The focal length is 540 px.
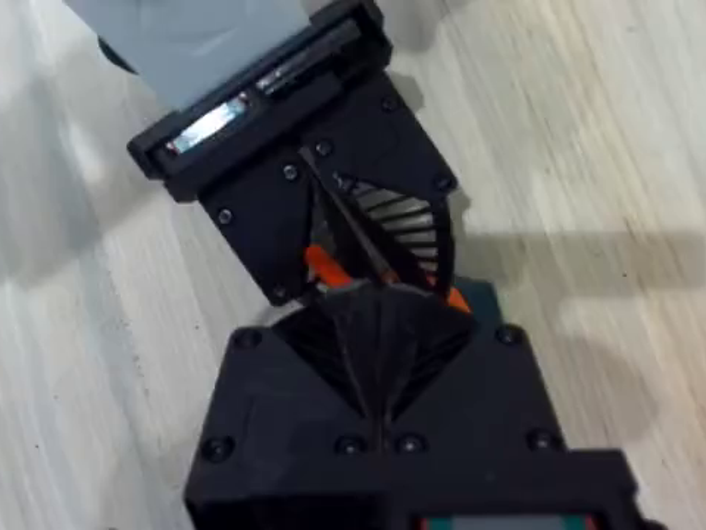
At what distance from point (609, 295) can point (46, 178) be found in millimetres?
329

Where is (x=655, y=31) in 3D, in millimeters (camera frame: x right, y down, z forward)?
(154, -119, 266)

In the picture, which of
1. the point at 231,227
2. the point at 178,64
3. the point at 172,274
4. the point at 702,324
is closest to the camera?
the point at 178,64

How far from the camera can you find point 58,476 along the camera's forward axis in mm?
333

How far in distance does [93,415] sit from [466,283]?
23.4 cm

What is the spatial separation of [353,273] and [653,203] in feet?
0.546

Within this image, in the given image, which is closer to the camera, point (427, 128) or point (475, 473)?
point (475, 473)

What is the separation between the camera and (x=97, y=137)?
12.73 inches

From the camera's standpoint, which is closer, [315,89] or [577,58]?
[315,89]

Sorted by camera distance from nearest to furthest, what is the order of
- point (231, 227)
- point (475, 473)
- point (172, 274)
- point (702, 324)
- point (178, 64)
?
point (475, 473) → point (178, 64) → point (231, 227) → point (702, 324) → point (172, 274)

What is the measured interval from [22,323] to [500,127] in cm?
30.4

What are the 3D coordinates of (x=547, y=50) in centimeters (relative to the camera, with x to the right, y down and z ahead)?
(10.2, -11.2, 27.6)

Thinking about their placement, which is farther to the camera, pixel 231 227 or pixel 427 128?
pixel 427 128

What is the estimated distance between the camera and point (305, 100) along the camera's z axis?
18.3 centimetres

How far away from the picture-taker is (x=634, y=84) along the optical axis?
26.9cm

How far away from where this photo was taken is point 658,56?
0.874ft

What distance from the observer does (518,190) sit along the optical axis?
0.280 m

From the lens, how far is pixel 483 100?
28.3 centimetres

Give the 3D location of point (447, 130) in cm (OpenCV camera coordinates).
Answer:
(5.1, -7.3, 28.6)

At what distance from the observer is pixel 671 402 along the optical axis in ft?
0.881

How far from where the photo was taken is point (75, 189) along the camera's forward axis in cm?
32.7

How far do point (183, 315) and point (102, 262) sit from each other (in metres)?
0.059

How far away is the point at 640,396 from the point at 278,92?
23.2 cm
